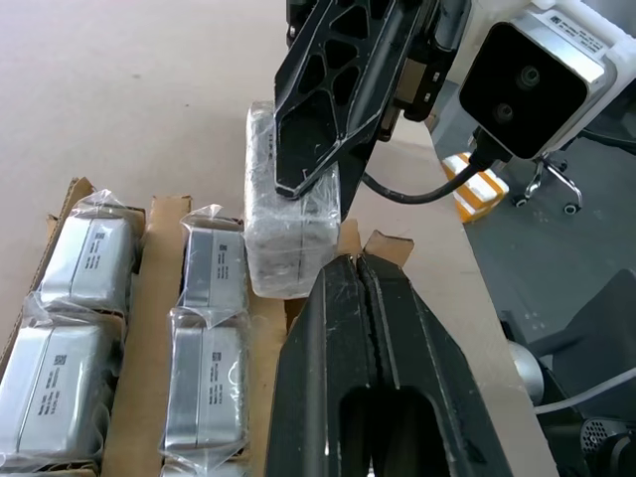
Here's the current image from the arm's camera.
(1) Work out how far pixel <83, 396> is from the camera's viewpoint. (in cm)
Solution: Approximately 12.2 cm.
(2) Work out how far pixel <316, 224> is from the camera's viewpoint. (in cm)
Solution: Approximately 10.0 cm.
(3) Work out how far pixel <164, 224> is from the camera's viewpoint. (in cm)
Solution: Approximately 19.0 cm.
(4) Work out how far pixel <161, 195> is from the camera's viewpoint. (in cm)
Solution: Approximately 23.8 cm.
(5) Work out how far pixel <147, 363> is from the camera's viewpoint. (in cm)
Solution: Approximately 14.6 cm.
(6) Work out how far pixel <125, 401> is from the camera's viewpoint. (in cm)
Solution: Approximately 13.6 cm.
